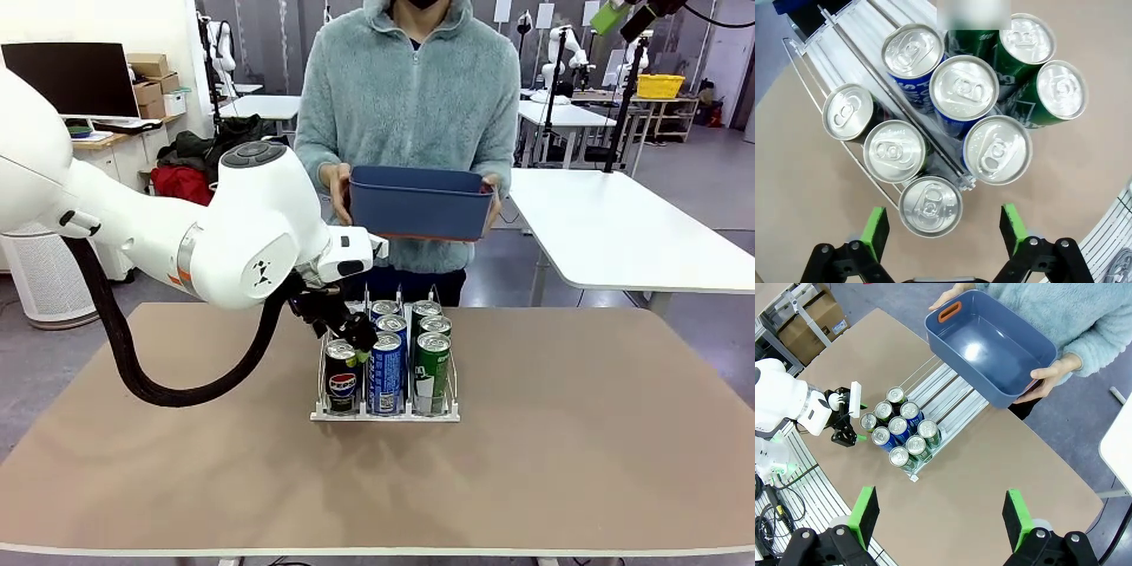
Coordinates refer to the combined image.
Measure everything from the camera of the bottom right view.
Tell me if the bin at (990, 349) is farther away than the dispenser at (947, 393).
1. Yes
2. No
2
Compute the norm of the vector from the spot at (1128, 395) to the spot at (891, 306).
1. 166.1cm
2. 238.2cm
2
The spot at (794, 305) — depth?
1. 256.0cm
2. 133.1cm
2
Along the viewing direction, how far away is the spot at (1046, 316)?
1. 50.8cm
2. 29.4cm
1
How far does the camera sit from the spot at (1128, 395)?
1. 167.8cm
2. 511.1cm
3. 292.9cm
1
